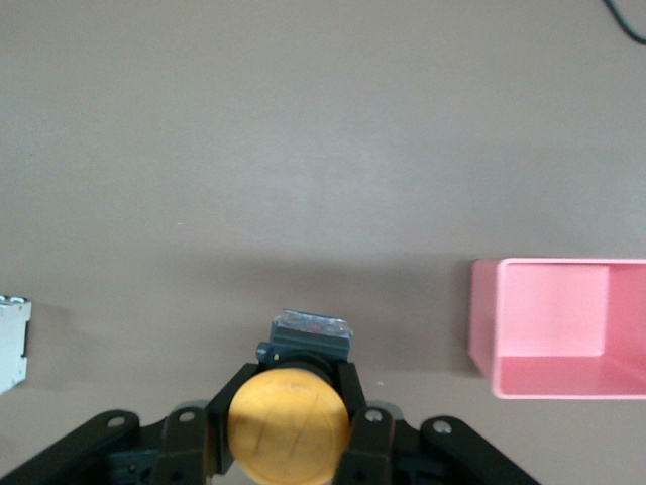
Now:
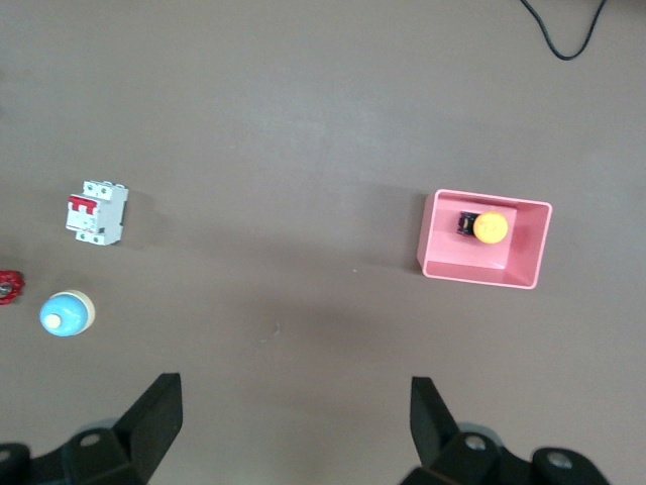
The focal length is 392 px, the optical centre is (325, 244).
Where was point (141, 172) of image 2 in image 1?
[48, 275]
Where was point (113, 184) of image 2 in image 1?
[7, 299]
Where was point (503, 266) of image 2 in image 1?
[598, 350]
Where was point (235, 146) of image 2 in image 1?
[183, 221]
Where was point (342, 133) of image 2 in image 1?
[338, 186]
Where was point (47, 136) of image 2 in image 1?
out of view
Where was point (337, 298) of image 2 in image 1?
hidden
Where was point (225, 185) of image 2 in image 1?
[174, 280]
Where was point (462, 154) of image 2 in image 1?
[517, 195]
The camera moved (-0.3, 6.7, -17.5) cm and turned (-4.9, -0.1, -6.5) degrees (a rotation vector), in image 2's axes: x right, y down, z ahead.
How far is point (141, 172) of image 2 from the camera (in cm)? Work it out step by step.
Same point in image 1: (48, 275)
Lens distortion: small
With the camera's turn undone = (48, 275) rotated by (4.9, 0.1, 6.5) degrees = (49, 210)
Shift in x = 49 − 141 = -92 px
Pixels from centre = 49 − 325 = -276 px
Depth = (focal length × move right − pixels from centre × move ahead) / shift = (392 × (-0.3) − (-276) × (-17.5)) / (-92) = (-117.6 − 4830) / (-92) = -4947.6 / (-92) = 53.8 cm
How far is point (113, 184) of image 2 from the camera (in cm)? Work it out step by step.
Same point in image 1: (7, 299)
Lens distortion: small
With the camera's turn undone = (7, 299) rotated by (4.9, 0.1, 6.5) degrees = (7, 229)
Shift in x = 7 − 113 = -106 px
Pixels from centre = 7 − 325 = -318 px
Depth = (focal length × move right − pixels from centre × move ahead) / shift = (392 × (-0.3) − (-318) × (-17.5)) / (-106) = (-117.6 − 5565) / (-106) = -5682.6 / (-106) = 53.6 cm
